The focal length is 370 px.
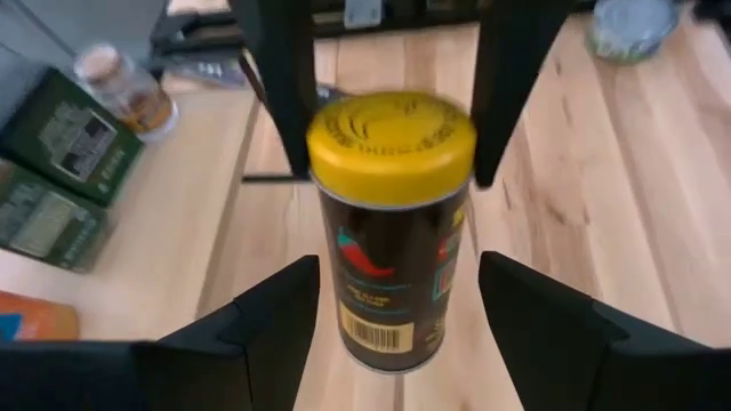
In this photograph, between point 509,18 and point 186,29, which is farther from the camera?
point 186,29

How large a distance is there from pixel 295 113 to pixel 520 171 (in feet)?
1.123

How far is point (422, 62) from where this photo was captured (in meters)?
0.484

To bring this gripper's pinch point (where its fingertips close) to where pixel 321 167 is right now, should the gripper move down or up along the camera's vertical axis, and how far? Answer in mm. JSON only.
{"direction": "up", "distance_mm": 30}

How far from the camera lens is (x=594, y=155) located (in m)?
0.386

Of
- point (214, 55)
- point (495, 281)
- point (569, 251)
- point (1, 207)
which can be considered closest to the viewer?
point (495, 281)

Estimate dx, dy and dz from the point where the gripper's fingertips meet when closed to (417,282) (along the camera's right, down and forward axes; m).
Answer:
(0.005, 0.004, 0.007)

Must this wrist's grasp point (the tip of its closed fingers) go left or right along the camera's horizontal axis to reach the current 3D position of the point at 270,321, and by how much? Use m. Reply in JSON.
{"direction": "left", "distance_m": 0.028}

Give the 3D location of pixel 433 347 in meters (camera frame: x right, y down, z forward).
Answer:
(0.027, 0.056, 0.151)

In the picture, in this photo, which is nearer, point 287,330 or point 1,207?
point 287,330

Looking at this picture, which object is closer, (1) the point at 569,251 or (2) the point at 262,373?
(2) the point at 262,373

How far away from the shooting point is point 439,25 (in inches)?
19.90

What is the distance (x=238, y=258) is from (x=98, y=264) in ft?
0.519

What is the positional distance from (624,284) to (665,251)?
5.2 centimetres

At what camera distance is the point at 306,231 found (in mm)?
399

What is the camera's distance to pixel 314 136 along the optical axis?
0.330 feet

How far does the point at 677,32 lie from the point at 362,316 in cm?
55.1

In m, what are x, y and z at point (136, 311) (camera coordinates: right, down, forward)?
(-0.143, 0.063, 0.226)

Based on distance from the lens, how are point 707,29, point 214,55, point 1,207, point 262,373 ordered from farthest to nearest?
point 214,55
point 707,29
point 1,207
point 262,373

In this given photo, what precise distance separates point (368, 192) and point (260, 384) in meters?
0.050

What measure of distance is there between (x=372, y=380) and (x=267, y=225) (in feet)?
0.644

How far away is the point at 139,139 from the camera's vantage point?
0.280m

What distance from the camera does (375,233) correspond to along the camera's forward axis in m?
0.103

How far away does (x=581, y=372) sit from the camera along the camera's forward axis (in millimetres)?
63

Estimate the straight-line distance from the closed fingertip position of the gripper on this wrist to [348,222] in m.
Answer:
0.023

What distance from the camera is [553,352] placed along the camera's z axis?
71 mm

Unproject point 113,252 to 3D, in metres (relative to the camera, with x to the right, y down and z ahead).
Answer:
(-0.172, 0.029, 0.247)
